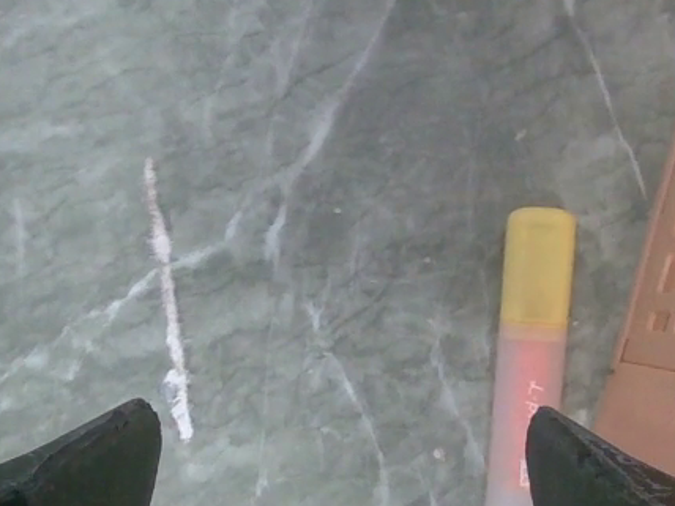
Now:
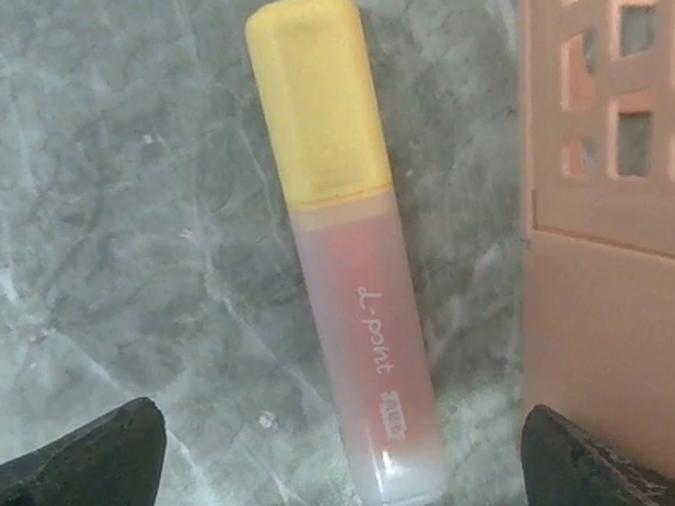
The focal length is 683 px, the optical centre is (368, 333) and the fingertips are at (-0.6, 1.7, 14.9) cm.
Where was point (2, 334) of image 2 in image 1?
[300, 346]
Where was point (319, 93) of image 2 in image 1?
[541, 262]
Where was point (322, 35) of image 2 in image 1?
[552, 232]
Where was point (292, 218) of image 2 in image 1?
[500, 328]
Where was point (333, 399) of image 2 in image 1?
[488, 452]
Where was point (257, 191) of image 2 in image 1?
[481, 307]
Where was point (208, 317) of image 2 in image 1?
[425, 375]
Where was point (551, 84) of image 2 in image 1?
[655, 276]
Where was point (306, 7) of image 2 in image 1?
[547, 214]
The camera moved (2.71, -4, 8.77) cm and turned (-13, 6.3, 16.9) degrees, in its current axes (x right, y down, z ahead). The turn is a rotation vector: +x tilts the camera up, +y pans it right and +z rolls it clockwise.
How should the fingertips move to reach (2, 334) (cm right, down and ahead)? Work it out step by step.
In image 1: (300, 346)
Lens distortion: small
Without the rotation = (300, 346) rotated by (13, -6.3, -16.9) degrees = (206, 222)
Shift in x = 206 - 2 = 204 px
Pixels from centre = 206 - 368 = -162 px
Depth = (focal length * move right - pixels from centre * move ahead) / shift = (683 * 2.71 - (-162) * 8.77) / 204 = (1850.93 - (-1420.74)) / 204 = 3271.67 / 204 = 16.0 cm
Right of the camera = (x - centre x) * depth / focal length = (2 - 368) * 16.0 / 683 = -8.6 cm
Down from the camera = (y - centre y) * depth / focal length = (334 - 333) * 16.0 / 683 = 0.0 cm
From the fingertips = (right, down, depth) - fingertips = (-8.6, 0.0, 16.0) - (-0.6, 1.7, 14.9) = (-8.0, -1.7, 1.1) cm
Is that point where the fingertips would close? no
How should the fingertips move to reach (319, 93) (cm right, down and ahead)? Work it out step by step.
In image 1: (541, 262)
Lens distortion: small
Without the rotation = (541, 262) rotated by (13, -6.3, -16.9) degrees = (419, 65)
Shift in x = 419 - 319 = 100 px
Pixels from centre = 419 - 368 = 51 px
Depth = (focal length * move right - pixels from centre * move ahead) / shift = (683 * 2.71 - 51 * 8.77) / 100 = (1850.93 - 447.27) / 100 = 1403.66 / 100 = 14.0 cm
Right of the camera = (x - centre x) * depth / focal length = (319 - 368) * 14.0 / 683 = -1.0 cm
Down from the camera = (y - centre y) * depth / focal length = (93 - 333) * 14.0 / 683 = -4.9 cm
From the fingertips = (right, down, depth) - fingertips = (-1.0, -4.9, 14.0) - (-0.6, 1.7, 14.9) = (-0.4, -6.6, -0.9) cm
Is that point where the fingertips would close? no
